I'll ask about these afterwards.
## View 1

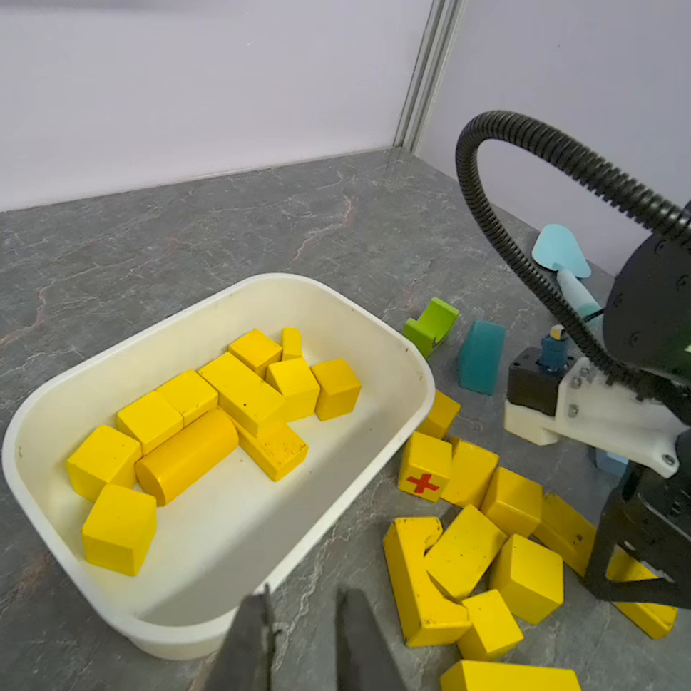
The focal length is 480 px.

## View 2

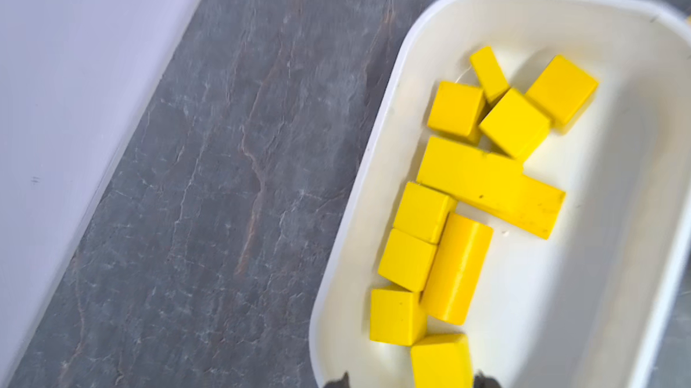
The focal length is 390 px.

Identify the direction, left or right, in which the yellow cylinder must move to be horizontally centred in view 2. left
